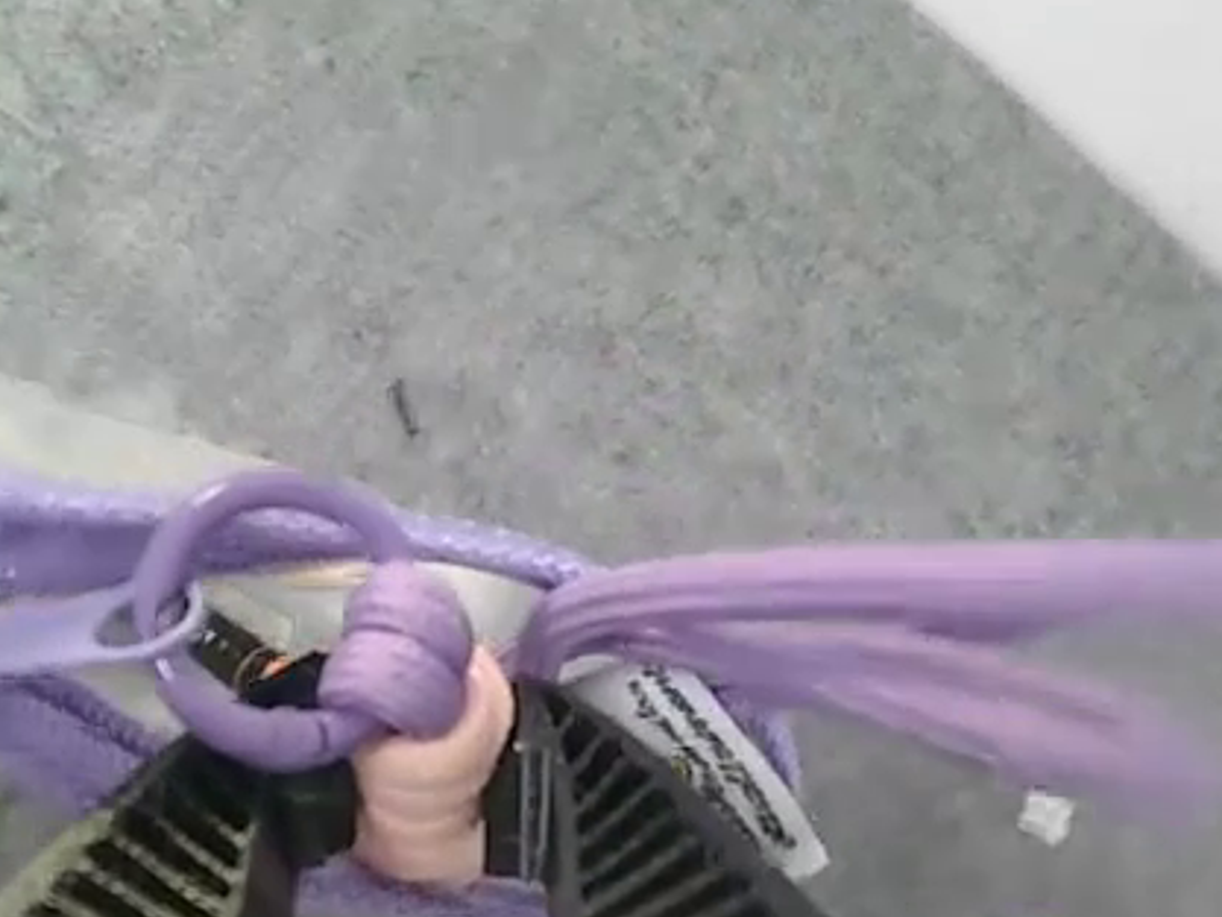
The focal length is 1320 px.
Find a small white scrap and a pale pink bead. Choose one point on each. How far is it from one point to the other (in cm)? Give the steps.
Small white scrap: pixel (1053, 821), depth: about 35.0 cm
Pale pink bead: pixel (420, 827), depth: about 11.0 cm
Gap across the image: about 16.1 cm
Depth gap = 35.0 - 11.0 = 24.0 cm
Total distance = sqrt(gap across the image^2 + depth gap^2) = sqrt(16.1^2 + 24.0^2) = 28.9 cm
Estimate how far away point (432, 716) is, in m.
0.10
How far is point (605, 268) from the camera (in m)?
0.38
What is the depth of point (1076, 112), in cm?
42.7
